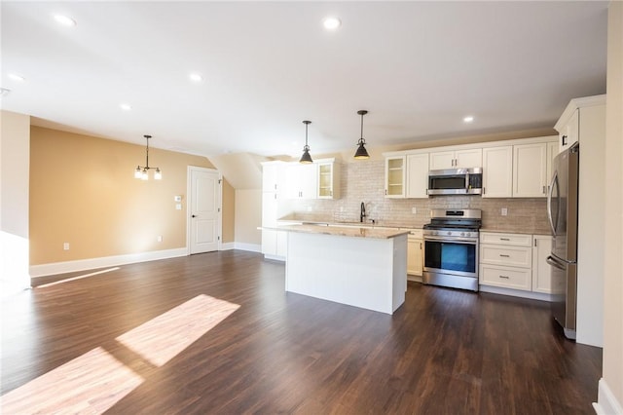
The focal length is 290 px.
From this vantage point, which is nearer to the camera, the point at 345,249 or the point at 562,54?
the point at 562,54

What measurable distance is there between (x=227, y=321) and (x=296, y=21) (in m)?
2.95

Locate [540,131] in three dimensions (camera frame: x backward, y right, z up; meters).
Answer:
(-4.57, 3.63, 1.21)

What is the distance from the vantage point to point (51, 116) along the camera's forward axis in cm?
433

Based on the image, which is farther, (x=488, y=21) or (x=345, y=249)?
(x=345, y=249)

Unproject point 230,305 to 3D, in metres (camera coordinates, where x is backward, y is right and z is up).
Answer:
(-3.71, -1.05, -1.26)

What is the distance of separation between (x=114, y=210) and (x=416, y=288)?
6.02 m

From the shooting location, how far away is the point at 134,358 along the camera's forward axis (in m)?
2.44

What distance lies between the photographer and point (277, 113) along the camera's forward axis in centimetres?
403

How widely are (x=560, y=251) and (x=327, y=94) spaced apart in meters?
3.06

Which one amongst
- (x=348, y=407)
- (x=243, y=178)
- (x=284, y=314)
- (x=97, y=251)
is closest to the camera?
(x=348, y=407)

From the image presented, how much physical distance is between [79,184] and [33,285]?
191 cm

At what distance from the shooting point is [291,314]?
347cm

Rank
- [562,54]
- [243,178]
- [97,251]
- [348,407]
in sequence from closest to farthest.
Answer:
[348,407]
[562,54]
[97,251]
[243,178]

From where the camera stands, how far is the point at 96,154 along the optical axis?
223 inches

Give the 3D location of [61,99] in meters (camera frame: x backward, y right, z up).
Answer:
(-3.63, -3.14, 1.35)

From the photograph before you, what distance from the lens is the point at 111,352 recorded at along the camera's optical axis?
2551 millimetres

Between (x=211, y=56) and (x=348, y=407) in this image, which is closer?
(x=348, y=407)

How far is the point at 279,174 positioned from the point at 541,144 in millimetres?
4928

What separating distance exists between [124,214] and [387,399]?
6.21 m

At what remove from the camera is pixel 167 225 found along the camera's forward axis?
689cm

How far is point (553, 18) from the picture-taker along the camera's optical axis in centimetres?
198

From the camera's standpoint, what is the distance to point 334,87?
123 inches
